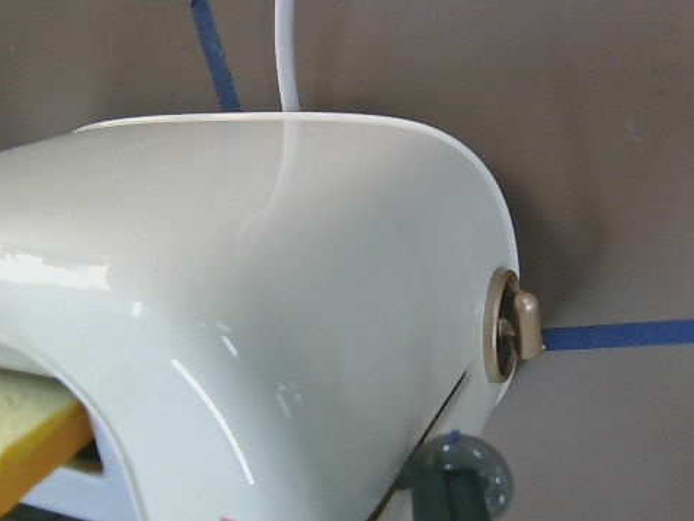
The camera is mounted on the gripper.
What's the range from the camera to the spot at pixel (x=258, y=51), in centimetres?
28.4 cm
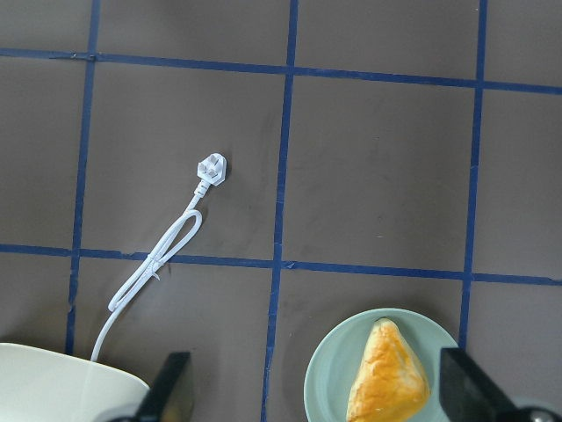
What's the range from the camera to the spot at pixel (x=198, y=83), in centimetres?
49.9 cm
